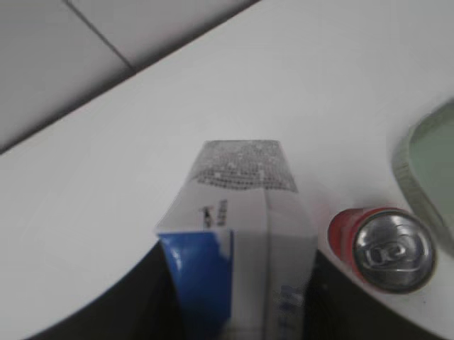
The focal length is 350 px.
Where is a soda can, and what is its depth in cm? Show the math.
Pixel: (385, 244)
Edges: (362, 278), (404, 211)
Size in the image = √((404 − 362)² + (278 − 211)²) = 79 px
Real size ≈ 5.5 cm
Depth = focal length × real size ÷ size in the image = 350 × 5.5 ÷ 79 = 24.4 cm
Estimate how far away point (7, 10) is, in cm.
29.3
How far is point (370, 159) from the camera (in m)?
0.379
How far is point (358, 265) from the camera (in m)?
0.246
